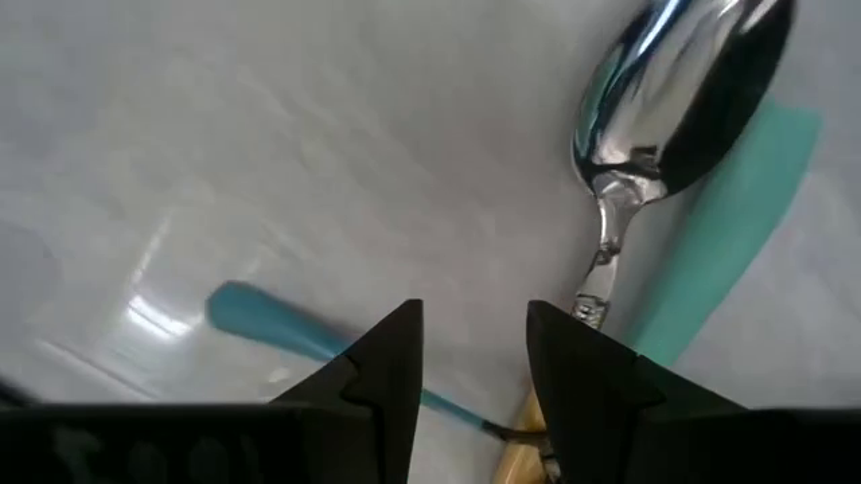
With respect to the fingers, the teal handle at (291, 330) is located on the left.
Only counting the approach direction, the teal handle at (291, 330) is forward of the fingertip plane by 39mm.
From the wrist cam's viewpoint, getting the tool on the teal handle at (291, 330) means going down.
